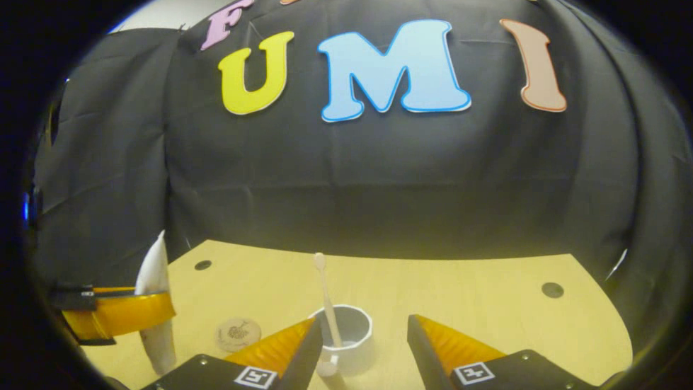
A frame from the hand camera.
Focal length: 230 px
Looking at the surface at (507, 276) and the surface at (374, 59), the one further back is the surface at (374, 59).
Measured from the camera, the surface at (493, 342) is 21 cm away.
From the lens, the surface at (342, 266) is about 50 cm away.
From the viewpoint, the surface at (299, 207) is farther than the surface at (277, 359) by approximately 54 cm.
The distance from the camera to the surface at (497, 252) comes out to 46 cm.
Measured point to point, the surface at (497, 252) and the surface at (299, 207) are 55 cm apart.
